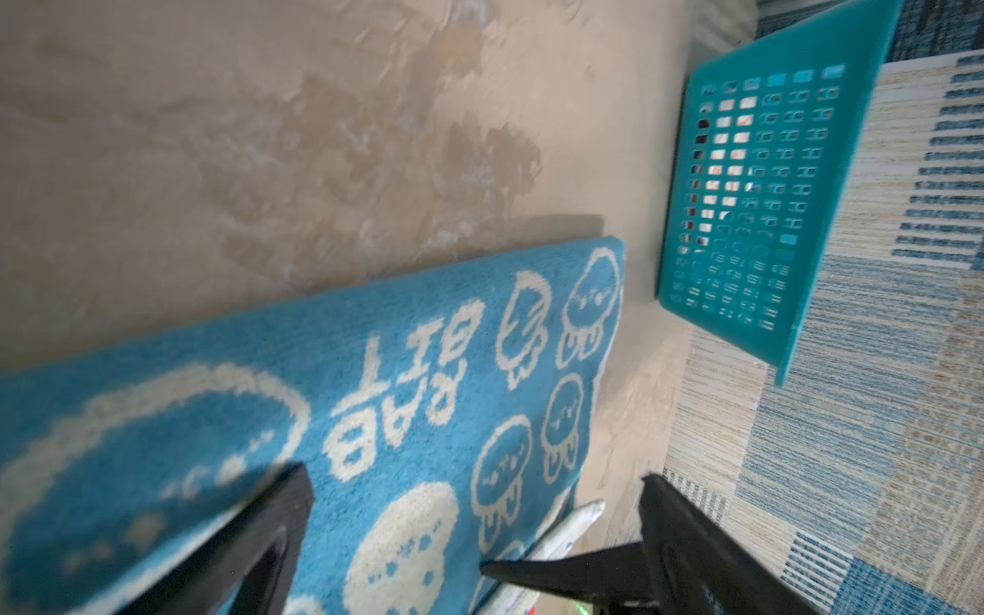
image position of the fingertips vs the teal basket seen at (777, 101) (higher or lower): Lower
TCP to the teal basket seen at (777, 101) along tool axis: 0.195 metres
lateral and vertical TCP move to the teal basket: Right: 0.206 metres and up: 0.094 metres
